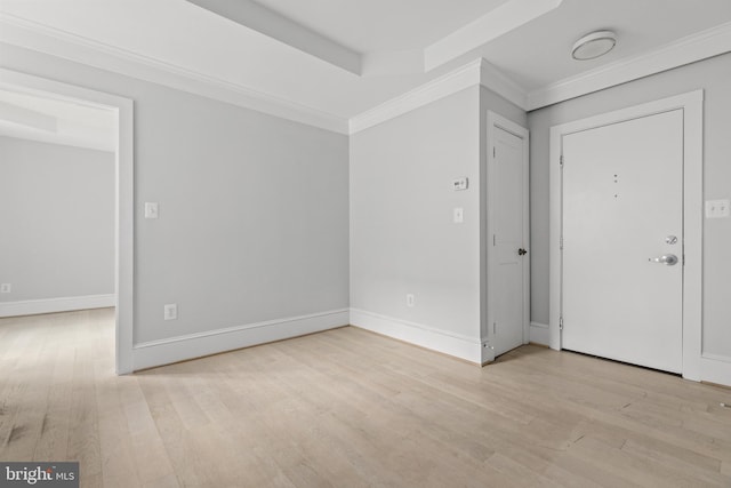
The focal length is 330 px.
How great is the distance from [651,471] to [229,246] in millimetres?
3293

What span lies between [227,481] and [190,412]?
782 millimetres

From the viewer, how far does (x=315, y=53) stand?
8.89ft

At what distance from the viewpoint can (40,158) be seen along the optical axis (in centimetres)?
490

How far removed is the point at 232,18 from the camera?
2.25 metres

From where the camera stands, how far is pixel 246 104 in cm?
329

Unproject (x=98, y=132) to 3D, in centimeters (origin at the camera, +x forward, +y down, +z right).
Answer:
(484, -163, -388)

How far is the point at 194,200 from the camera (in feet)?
9.86

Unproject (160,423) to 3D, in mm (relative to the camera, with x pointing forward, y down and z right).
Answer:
(1942, 1046, -1196)

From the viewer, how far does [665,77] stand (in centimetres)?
263

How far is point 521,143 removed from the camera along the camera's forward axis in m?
3.34

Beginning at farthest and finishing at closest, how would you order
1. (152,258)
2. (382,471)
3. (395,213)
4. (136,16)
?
(395,213) → (152,258) → (136,16) → (382,471)

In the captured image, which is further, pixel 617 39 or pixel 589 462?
pixel 617 39

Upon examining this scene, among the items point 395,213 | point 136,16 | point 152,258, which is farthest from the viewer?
point 395,213

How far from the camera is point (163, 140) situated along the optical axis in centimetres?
283

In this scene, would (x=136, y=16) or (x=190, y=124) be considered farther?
(x=190, y=124)

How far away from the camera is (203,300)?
306cm

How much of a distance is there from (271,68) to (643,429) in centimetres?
362

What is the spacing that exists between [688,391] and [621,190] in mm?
1583

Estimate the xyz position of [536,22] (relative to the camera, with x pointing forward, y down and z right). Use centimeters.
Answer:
(225, -150, 116)

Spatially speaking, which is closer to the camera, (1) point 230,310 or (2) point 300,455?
(2) point 300,455

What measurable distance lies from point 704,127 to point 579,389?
213 centimetres

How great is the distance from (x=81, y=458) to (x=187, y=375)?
1028 mm
